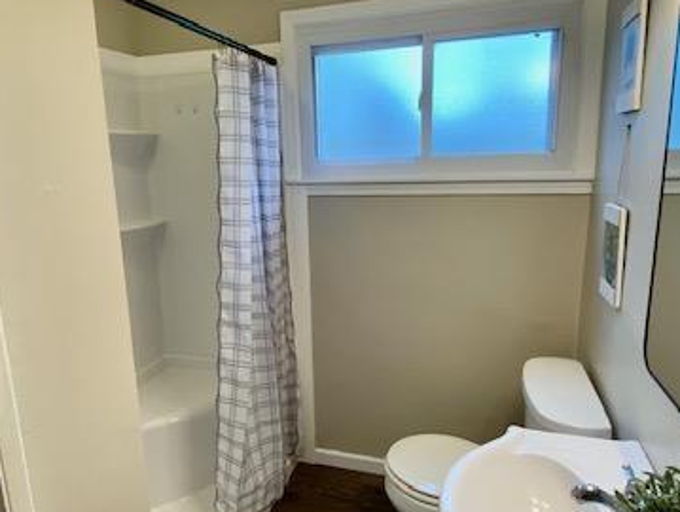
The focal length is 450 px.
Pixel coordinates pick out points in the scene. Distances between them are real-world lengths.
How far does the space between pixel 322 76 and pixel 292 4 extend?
1.07 feet

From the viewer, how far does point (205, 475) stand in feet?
7.17

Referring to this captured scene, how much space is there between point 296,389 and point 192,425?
0.53m

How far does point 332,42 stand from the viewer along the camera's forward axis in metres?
2.01

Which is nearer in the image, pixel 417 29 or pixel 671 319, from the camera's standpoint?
pixel 671 319

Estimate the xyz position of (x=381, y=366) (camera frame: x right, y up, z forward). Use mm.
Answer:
(188, -535, 2193)

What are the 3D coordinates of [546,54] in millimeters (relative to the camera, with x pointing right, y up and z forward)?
(828, 819, 1898)

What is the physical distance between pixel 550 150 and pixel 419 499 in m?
1.44

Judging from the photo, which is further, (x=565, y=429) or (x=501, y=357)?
(x=501, y=357)

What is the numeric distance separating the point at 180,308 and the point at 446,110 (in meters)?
1.74

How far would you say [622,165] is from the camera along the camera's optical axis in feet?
4.83

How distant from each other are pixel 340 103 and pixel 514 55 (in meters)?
0.77

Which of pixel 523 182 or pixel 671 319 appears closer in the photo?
pixel 671 319

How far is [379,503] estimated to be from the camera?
2.12 meters

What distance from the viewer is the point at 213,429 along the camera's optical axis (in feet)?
7.20

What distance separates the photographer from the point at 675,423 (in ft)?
3.46

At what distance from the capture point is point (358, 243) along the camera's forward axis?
2118 millimetres

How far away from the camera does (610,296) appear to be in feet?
4.91

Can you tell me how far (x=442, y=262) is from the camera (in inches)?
80.1

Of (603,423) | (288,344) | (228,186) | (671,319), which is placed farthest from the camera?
(288,344)

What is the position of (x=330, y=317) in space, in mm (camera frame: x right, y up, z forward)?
(-59, -304, 2225)

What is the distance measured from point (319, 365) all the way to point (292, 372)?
0.14 m

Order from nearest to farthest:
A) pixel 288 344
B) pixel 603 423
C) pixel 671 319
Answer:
pixel 671 319 → pixel 603 423 → pixel 288 344
